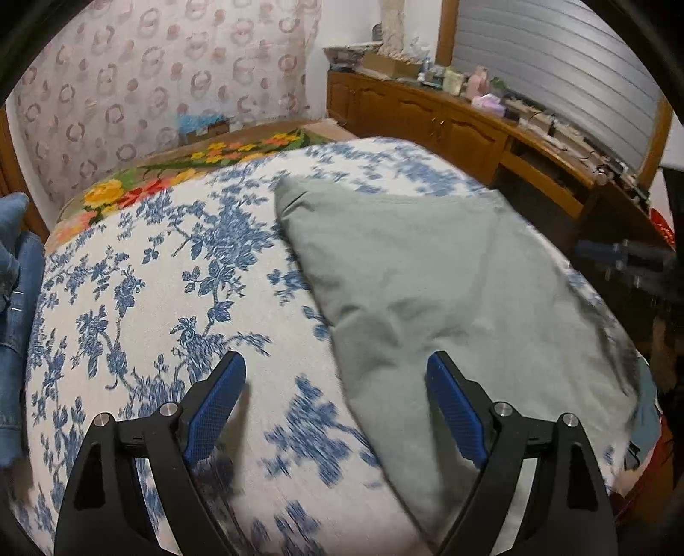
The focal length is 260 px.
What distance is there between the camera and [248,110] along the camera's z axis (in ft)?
4.778

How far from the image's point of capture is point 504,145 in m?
0.825

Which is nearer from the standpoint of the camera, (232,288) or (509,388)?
(509,388)

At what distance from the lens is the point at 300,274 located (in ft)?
0.532

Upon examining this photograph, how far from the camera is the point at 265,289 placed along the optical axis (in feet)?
0.503

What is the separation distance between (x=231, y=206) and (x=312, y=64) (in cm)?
198.6

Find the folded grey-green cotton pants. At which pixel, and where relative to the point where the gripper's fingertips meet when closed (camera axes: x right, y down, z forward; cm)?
(432, 291), offset (5.7, -3.3, 1.8)

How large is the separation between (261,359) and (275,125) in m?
1.307

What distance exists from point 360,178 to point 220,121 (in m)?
1.591

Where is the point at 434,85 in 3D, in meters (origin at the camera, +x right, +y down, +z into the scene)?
(0.587, -1.197, 1.144)

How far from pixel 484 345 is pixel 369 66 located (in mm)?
1836

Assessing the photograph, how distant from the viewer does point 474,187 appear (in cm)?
25.4

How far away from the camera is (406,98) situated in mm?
1134

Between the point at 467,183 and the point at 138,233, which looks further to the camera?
the point at 467,183

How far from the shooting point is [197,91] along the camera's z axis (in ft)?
3.865

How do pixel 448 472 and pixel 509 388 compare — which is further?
pixel 509 388

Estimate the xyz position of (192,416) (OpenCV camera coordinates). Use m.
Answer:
(-0.043, 0.039, 0.064)

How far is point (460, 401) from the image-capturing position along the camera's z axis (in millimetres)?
76
